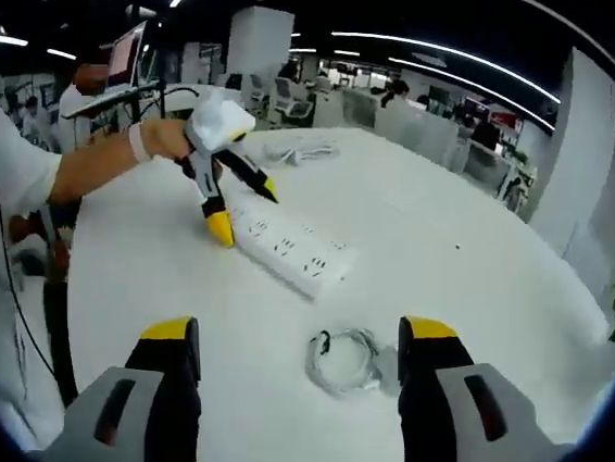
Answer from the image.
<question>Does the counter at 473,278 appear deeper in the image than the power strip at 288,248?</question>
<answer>yes</answer>
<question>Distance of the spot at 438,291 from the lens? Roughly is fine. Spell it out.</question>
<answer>twenty-nine centimetres</answer>
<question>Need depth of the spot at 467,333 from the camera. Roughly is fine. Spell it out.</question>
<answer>twenty-four centimetres</answer>
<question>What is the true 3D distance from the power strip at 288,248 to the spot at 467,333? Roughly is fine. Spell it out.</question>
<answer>twenty-seven centimetres</answer>
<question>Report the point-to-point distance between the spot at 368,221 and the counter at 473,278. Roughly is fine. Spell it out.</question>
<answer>twenty-two centimetres</answer>
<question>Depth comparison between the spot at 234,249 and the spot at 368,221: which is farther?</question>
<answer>the spot at 368,221</answer>
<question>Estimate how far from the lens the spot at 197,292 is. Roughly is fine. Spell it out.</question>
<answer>twenty-three centimetres</answer>
